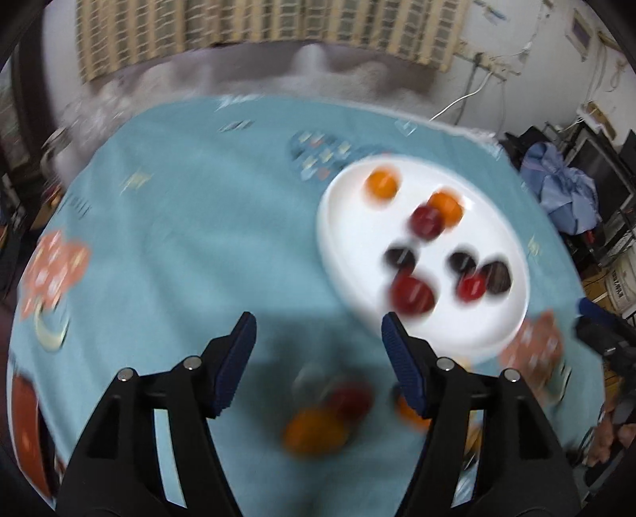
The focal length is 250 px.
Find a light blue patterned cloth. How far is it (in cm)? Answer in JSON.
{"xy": [197, 225], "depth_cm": 23.0}
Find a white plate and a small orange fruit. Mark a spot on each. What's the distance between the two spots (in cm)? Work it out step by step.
White plate: pixel (356, 228), depth ≈ 24.8 cm
Small orange fruit: pixel (382, 183), depth ≈ 26.0 cm
Gap in the image plane ≈ 6.2 cm
Depth gap = 26.0 - 24.8 = 1.2 cm
Total distance = sqrt(gap in the image plane^2 + depth gap^2) = sqrt(6.2^2 + 1.2^2) = 6.3 cm
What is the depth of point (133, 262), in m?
0.193
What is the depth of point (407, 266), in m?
0.207
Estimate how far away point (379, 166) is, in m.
0.282
